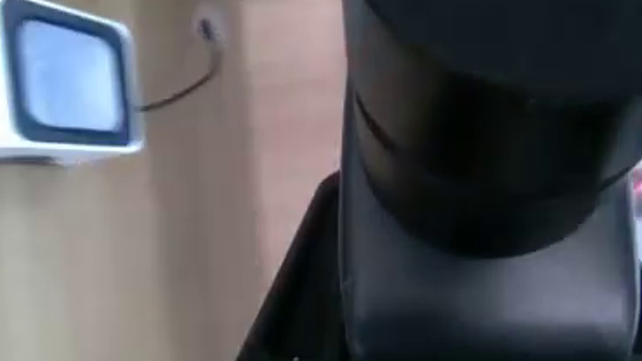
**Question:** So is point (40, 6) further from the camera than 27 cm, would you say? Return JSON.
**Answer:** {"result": true}

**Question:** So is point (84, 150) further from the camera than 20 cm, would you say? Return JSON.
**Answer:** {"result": true}

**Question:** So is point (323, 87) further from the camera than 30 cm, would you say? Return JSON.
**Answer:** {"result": true}

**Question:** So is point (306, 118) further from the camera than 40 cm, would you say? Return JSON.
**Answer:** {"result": true}

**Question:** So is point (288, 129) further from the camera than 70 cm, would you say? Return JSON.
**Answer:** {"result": false}

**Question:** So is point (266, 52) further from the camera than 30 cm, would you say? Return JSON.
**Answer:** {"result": true}

